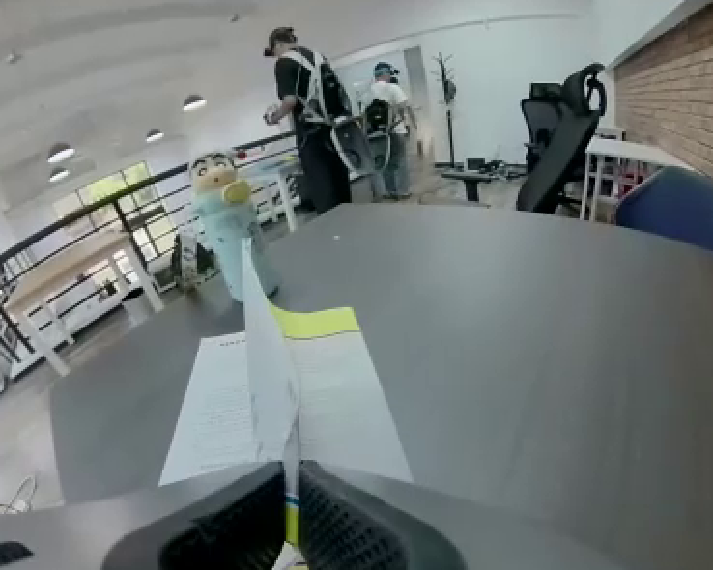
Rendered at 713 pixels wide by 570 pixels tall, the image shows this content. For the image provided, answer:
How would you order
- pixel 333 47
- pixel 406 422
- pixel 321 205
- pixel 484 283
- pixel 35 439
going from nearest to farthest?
pixel 406 422, pixel 484 283, pixel 35 439, pixel 321 205, pixel 333 47

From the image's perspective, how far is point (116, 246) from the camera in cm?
125.4

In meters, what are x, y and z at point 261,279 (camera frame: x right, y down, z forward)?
(-0.127, -0.009, 0.383)

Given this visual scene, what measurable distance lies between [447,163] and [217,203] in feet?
16.375

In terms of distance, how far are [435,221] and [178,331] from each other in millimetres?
488

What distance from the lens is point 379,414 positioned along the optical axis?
0.711 ft

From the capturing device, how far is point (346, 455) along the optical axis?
0.188m

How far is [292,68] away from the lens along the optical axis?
5.856 feet

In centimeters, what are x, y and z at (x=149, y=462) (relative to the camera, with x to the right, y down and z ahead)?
(-17.1, 15.0, 18.1)

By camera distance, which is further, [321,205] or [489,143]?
[489,143]

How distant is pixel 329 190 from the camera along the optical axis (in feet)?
7.844

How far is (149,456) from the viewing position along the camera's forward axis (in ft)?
0.609

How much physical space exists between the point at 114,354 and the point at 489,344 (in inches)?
18.96

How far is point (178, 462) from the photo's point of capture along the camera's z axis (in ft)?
0.578

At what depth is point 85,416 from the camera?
22.8 centimetres

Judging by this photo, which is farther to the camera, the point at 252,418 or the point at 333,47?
the point at 333,47

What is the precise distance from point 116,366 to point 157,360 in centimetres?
7.7

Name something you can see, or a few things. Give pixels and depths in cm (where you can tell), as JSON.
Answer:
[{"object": "book", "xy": [217, 399], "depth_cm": 23.5}, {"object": "single page", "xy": [292, 391]}]
